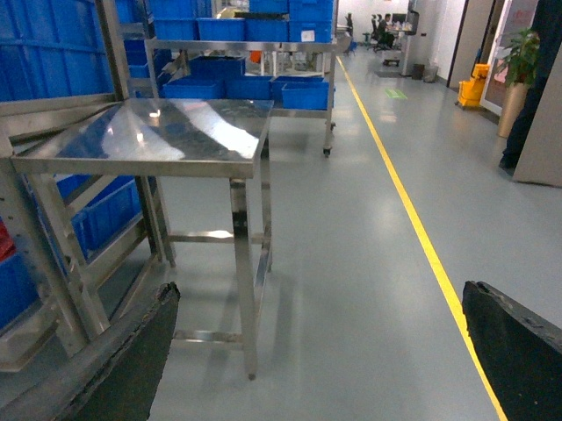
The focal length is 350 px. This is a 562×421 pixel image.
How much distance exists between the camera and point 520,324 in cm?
8.0

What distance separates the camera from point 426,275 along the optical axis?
1.673m

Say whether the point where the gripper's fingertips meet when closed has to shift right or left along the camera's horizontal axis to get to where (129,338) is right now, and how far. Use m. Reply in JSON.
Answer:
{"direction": "left", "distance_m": 0.043}

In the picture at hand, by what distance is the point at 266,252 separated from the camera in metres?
1.472

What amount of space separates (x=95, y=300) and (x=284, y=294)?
2.509 ft

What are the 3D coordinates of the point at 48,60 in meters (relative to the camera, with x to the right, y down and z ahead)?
(-0.695, -0.459, 1.023)

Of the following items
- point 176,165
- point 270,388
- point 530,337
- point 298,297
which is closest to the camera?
point 530,337

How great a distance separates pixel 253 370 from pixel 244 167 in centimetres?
72.0

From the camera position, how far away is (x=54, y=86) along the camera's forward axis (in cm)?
105.1

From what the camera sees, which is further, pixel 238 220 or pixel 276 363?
pixel 276 363

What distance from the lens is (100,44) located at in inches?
48.20

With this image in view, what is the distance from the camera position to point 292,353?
1.279 m

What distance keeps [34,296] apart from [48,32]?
2.498ft

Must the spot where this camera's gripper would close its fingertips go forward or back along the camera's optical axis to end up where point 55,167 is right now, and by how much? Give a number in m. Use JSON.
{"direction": "forward", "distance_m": 0.687}

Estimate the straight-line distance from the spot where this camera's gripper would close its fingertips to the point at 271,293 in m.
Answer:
1.491

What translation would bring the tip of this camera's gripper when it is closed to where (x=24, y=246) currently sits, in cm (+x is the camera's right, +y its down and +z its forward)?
(-65.6, 4.6, 76.2)

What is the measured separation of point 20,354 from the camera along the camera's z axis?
35.68 inches

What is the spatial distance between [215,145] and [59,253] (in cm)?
50.4

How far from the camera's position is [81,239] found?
1.238 meters

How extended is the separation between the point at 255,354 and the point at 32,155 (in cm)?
80.4

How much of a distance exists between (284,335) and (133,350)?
4.416 feet

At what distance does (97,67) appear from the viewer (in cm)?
122.1

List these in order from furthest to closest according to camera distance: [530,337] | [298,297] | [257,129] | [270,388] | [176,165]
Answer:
1. [298,297]
2. [270,388]
3. [257,129]
4. [176,165]
5. [530,337]

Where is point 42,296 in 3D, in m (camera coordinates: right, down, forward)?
(-0.662, 0.214, 0.950)

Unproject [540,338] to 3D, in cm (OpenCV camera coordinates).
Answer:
(5.5, 2.6, 7.6)

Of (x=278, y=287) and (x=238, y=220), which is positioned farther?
(x=278, y=287)

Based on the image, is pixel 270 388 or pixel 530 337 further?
pixel 270 388
